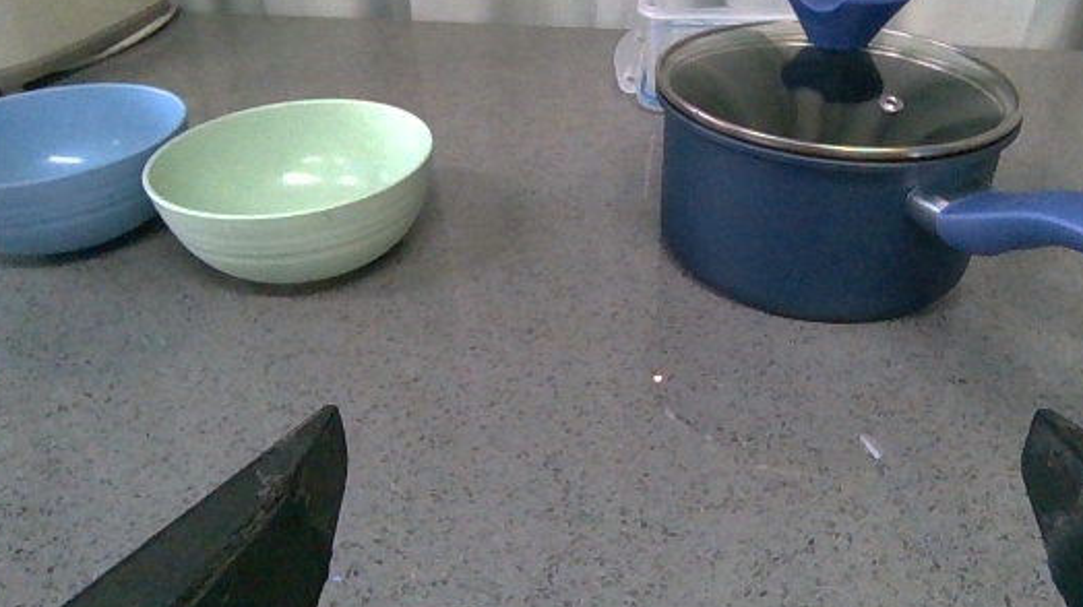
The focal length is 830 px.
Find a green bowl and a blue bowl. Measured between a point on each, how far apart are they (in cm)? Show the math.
Green bowl: pixel (292, 193), depth: about 46.5 cm
Blue bowl: pixel (67, 182), depth: about 38.4 cm
Offset across the image: about 7.6 cm
Depth offset = 46.5 - 38.4 = 8.1 cm
Straight-line distance = sqrt(offset across the image^2 + depth offset^2) = sqrt(7.6^2 + 8.1^2) = 11.1 cm
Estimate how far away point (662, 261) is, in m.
0.43
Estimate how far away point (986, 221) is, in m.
0.31
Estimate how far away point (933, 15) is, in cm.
74.3
